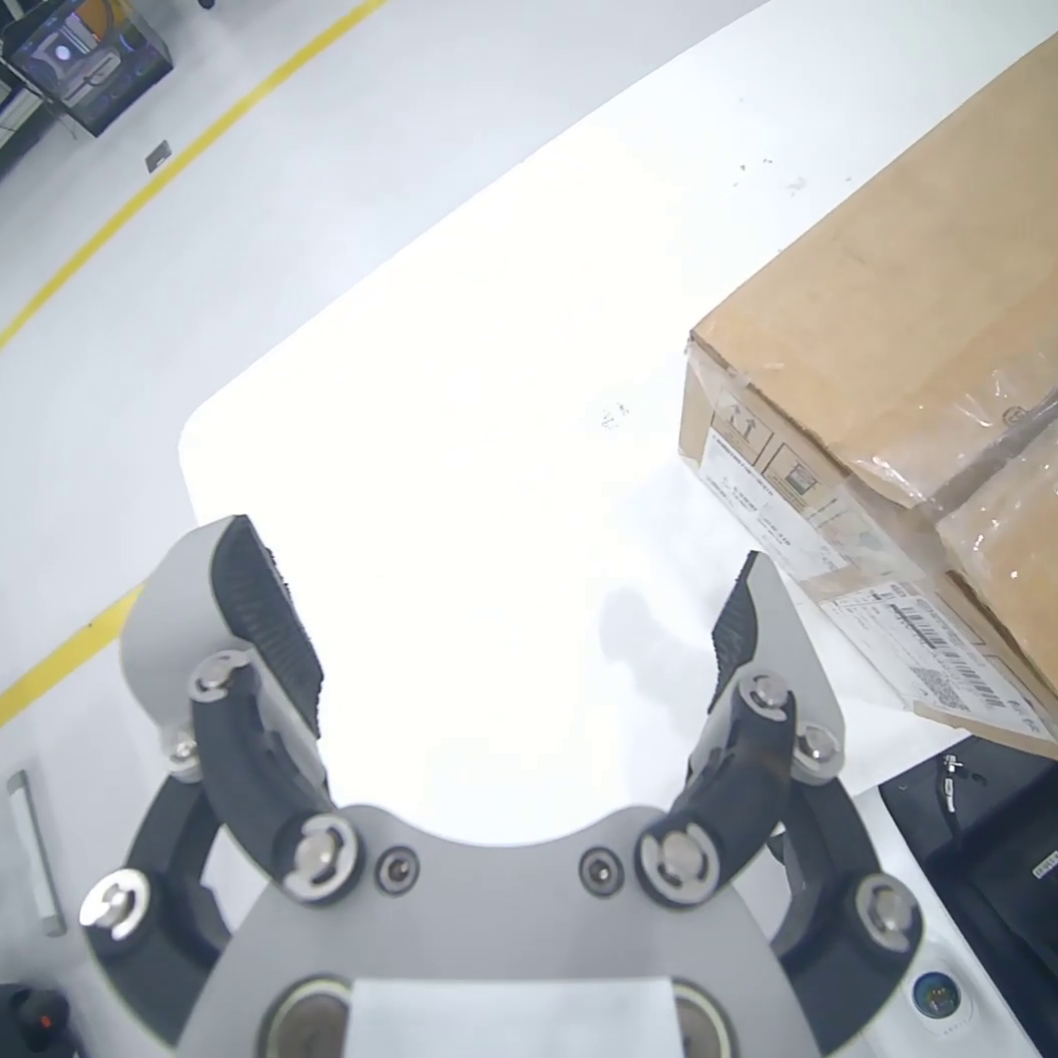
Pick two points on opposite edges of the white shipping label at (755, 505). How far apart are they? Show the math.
Physical size ≈ 10.1 cm
Edge pixels: (704, 452), (822, 573)
Apparent size = √((822 − 704)² + (573 − 452)²) = 169 px
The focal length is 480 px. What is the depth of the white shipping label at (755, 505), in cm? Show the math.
Distance from the camera = focal length × physical size ÷ apparent size = 480 × 10.1 ÷ 169 = 28.7 cm
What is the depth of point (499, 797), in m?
0.364
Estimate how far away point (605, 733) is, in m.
0.350
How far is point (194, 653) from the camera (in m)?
0.081
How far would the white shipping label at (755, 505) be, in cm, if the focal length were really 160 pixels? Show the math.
Distance from the camera = focal length × physical size ÷ apparent size = 160 × 10.1 ÷ 169 = 9.6 cm
